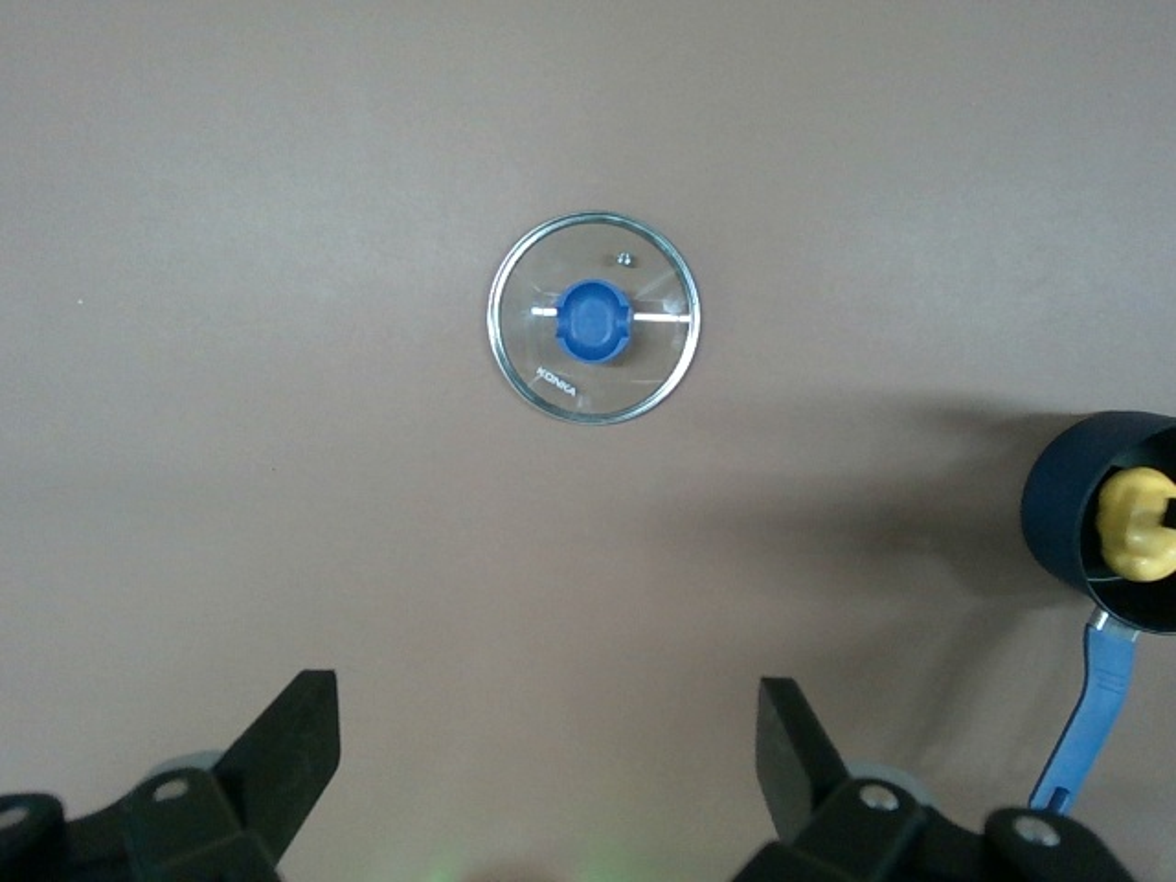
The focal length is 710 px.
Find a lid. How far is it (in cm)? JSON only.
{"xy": [596, 318], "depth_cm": 52.9}
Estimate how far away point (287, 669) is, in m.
0.65
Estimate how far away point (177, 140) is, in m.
0.56
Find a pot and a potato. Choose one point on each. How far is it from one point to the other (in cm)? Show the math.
Pot: at (1077, 513), depth ≈ 53.1 cm
Potato: at (1140, 524), depth ≈ 52.7 cm
Difference across the image ≈ 4.5 cm
Depth difference = 53.1 - 52.7 = 0.4 cm
Distance = √(difference across the image² + depth difference²) = √(4.5² + 0.4²) = 4.5 cm
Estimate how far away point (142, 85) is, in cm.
55.5
